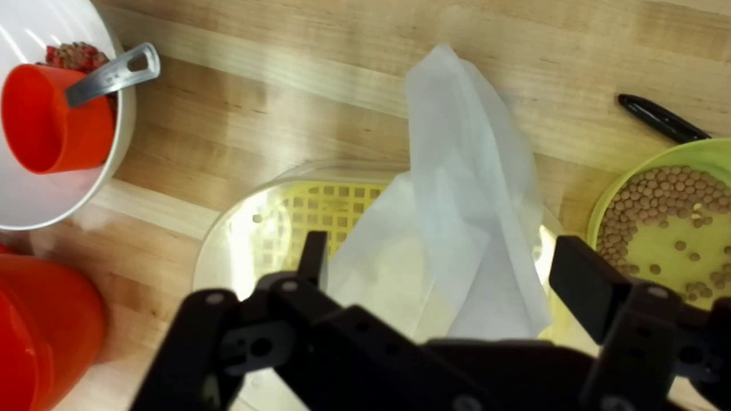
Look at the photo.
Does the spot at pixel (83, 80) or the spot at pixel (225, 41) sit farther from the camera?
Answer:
Of the spot at pixel (83, 80) and the spot at pixel (225, 41), the one with the larger depth is the spot at pixel (225, 41).
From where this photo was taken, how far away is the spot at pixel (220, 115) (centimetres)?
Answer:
The image puts the spot at pixel (220, 115) at a depth of 31.5 centimetres.
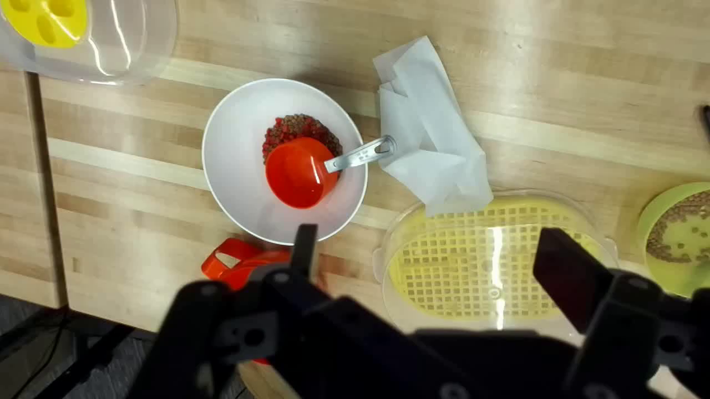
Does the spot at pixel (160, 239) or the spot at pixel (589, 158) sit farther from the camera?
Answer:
Of the spot at pixel (160, 239) and the spot at pixel (589, 158), the one with the larger depth is the spot at pixel (160, 239).
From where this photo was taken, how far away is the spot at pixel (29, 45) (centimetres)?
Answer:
The image puts the spot at pixel (29, 45) at a depth of 45.4 centimetres.
